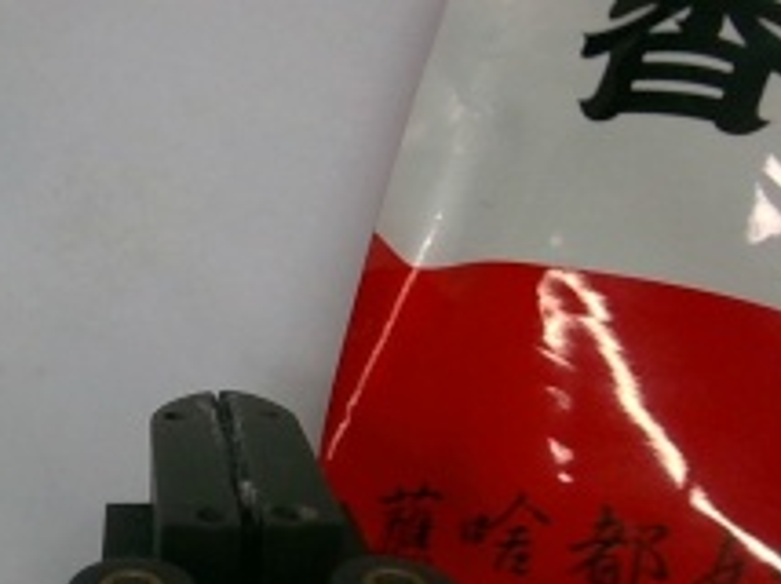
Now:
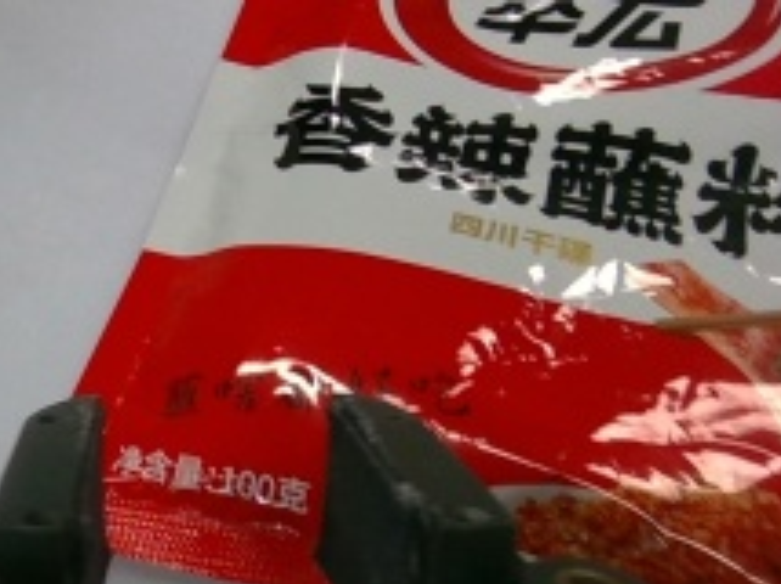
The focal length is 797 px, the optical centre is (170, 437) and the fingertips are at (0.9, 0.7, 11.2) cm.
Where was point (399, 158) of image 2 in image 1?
out of view
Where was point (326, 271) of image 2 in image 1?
[669, 330]
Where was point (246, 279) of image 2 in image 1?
[517, 322]
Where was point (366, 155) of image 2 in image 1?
[762, 99]
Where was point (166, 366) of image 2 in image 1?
[379, 463]
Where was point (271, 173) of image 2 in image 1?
[576, 127]
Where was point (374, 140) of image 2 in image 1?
[778, 68]
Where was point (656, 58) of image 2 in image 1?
out of view
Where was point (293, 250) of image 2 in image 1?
[608, 279]
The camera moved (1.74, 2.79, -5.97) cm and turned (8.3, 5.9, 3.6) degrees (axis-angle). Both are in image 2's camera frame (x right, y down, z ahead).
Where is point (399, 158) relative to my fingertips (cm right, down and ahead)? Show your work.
Match in image 1: out of view, so can't triangulate
Depth ≈ 16.6 cm
Right of the camera = (x - centre x) · depth / focal length = (399 - 170) · 16.6 / 797 = 4.8 cm
Down from the camera = (y - centre y) · depth / focal length = (158 - 437) · 16.6 / 797 = -5.8 cm
From the fingertips = (right, down, depth) - fingertips = (4.8, -5.8, 16.6) - (0.9, 0.7, 11.2) = (3.9, -6.5, 5.4) cm
Between the fingers? no
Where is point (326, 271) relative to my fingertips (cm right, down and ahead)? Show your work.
Match in image 1: (669, 330)
Lens distortion: small
With the camera's turn undone = (669, 330) rotated by (-8.3, -5.9, -3.6) degrees = (553, 422)
Disparity in x = 553 - 326 = 227 px
Pixels from centre = 553 - 170 = 383 px
Depth = (focal length · move right - pixels from centre · move ahead) / disparity = (797 · 1.74 - 383 · (-5.97)) / 227 = (1386.78 - (-2286.51)) / 227 = 3673.29 / 227 = 16.2 cm
Right of the camera = (x - centre x) · depth / focal length = (326 - 170) · 16.2 / 797 = 3.2 cm
Down from the camera = (y - centre y) · depth / focal length = (271 - 437) · 16.2 / 797 = -3.4 cm
From the fingertips = (right, down, depth) - fingertips = (3.2, -3.4, 16.2) - (0.9, 0.7, 11.2) = (2.3, -4.1, 5.0) cm
Between the fingers? no
